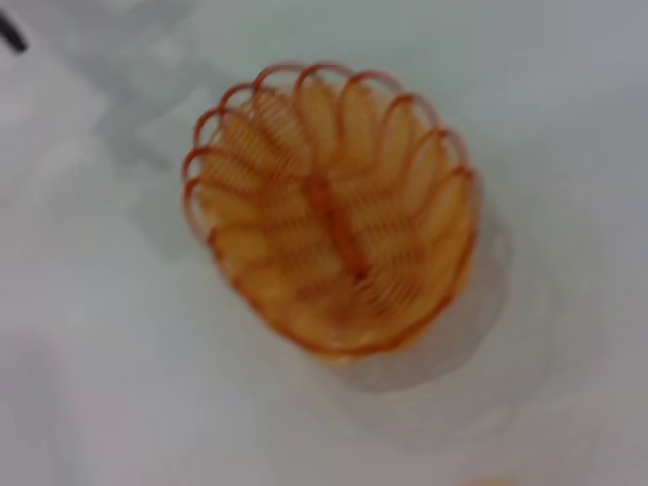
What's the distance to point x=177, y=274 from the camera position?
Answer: 0.332 m
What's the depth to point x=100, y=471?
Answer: 0.277 m
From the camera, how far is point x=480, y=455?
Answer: 0.258 m
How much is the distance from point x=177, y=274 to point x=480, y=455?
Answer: 0.178 m
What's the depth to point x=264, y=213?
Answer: 0.329 m
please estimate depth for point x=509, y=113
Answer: 0.365 m
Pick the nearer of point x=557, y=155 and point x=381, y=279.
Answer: Point x=381, y=279
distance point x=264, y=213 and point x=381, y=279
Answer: 0.077 m
